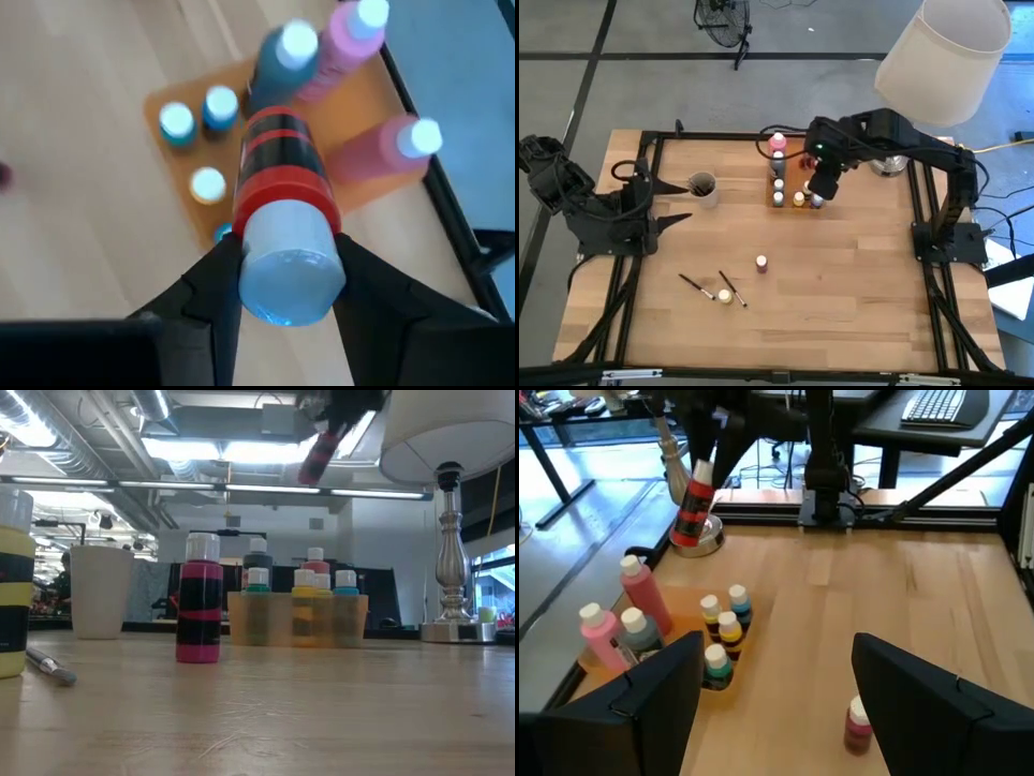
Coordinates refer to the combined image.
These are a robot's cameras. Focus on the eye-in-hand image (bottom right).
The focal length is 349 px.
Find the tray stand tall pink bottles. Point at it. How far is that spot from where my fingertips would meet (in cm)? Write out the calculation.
Where the fingertips would meet: pixel (777, 647), depth ≈ 11.0 cm
Tray stand tall pink bottles: pixel (644, 594), depth ≈ 56.2 cm
Forward = object depth - fingertip depth = 56.2 - 11.0 = 45.2 cm
Right of the fingertips ≈ -17.2 cm
Down from the fingertips ≈ -0.6 cm
Distance = √(forward² + right² + down²) = √(45.2² + (-17.2)² + (-0.6)²) = 48.4 cm
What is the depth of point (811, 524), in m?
0.79
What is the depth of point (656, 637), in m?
0.47
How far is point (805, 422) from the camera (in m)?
0.33
